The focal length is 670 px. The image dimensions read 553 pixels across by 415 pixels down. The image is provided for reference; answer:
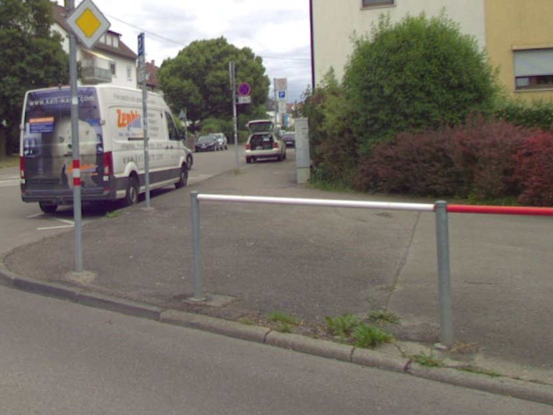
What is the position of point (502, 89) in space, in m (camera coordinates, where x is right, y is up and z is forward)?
(4.47, 2.38, 14.80)

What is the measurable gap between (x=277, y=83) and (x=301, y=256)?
28.8 meters

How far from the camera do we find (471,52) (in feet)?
46.8

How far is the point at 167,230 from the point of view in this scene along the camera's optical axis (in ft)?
34.3

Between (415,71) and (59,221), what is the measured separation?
7.68 meters

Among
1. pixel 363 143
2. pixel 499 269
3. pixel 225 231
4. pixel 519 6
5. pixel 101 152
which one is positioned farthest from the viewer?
pixel 519 6

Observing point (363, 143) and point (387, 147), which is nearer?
point (387, 147)

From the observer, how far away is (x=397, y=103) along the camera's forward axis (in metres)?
14.0

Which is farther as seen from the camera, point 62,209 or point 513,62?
point 513,62

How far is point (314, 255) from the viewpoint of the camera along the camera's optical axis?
843cm

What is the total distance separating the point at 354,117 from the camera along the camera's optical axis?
15.7 meters

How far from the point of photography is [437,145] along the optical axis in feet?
43.6

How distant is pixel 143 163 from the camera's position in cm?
1219

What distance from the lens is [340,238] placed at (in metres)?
9.57

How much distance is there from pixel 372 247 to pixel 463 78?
6.01 m

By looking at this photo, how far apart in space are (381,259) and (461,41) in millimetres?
7629

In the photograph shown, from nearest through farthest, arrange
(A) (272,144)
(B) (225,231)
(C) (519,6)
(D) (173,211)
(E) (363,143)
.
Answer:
(B) (225,231), (D) (173,211), (E) (363,143), (C) (519,6), (A) (272,144)

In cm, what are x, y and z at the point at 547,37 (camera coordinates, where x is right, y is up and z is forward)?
(756, 480, 2098)

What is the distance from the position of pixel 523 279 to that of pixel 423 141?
22.0 feet

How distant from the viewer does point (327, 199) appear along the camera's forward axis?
14272 millimetres

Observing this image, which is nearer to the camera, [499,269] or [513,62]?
[499,269]

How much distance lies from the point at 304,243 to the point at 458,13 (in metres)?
14.3

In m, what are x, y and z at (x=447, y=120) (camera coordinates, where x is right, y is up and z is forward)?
(3.20, 1.67, 13.88)
